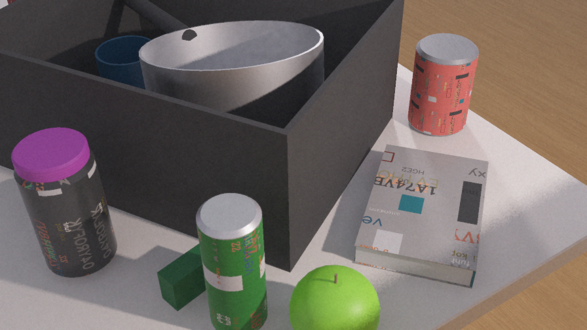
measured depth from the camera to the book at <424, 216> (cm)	66.6
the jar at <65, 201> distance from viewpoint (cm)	57.4
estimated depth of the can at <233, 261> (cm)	51.6
